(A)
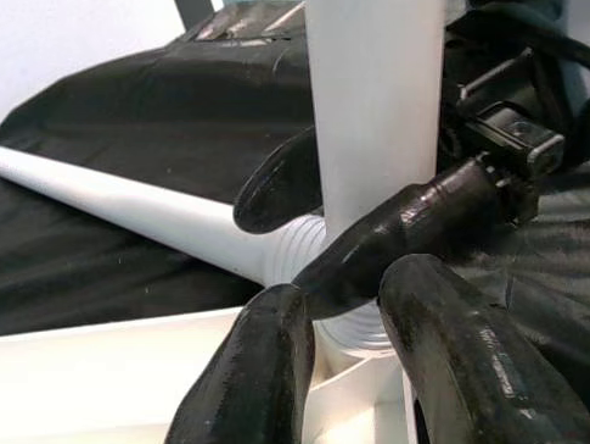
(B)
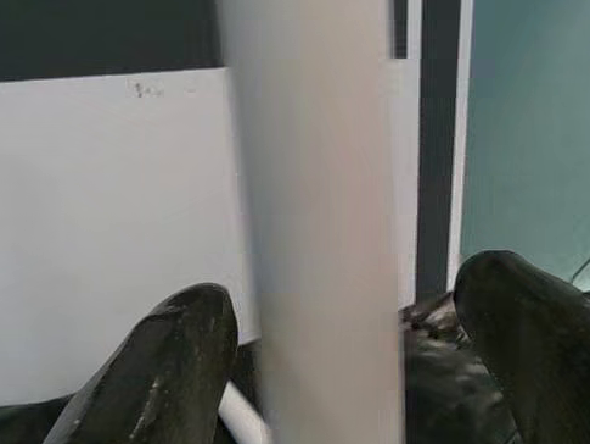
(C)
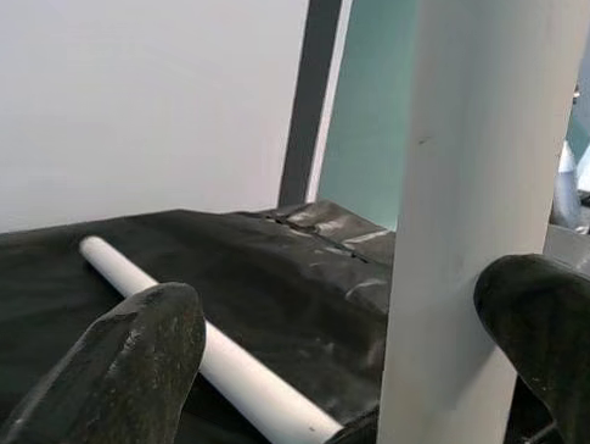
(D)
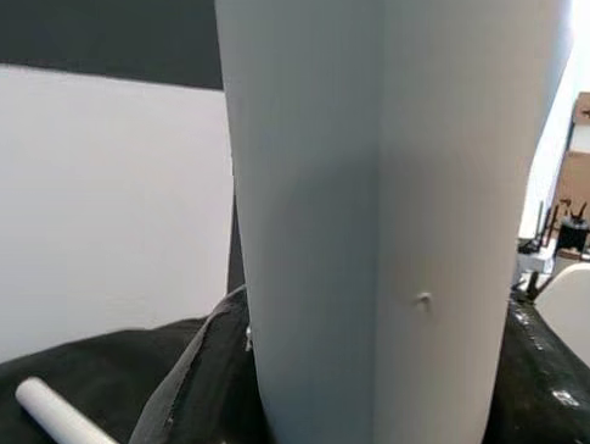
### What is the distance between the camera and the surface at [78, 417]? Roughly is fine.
47cm

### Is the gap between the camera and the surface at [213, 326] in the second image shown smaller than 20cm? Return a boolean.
True

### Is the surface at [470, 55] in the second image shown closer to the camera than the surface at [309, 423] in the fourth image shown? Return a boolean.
False

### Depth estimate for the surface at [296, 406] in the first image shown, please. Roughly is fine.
7cm

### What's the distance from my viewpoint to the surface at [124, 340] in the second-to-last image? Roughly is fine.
7cm

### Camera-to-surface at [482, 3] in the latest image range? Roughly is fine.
5cm

